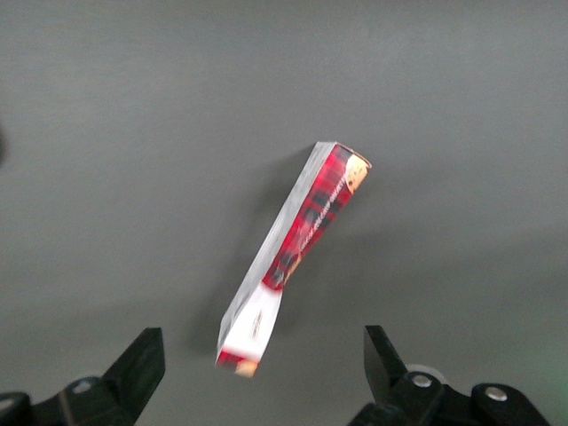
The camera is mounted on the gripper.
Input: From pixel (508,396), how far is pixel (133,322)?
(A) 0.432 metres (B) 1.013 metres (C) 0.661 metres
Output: A
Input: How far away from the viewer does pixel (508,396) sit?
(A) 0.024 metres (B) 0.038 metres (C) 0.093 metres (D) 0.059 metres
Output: C
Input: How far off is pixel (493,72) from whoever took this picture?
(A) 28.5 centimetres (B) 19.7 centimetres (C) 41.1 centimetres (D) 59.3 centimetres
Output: C
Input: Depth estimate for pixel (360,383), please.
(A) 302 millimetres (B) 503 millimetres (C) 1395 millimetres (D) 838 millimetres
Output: B
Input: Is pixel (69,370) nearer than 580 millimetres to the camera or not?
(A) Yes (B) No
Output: A
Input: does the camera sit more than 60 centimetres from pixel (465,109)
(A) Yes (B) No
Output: B
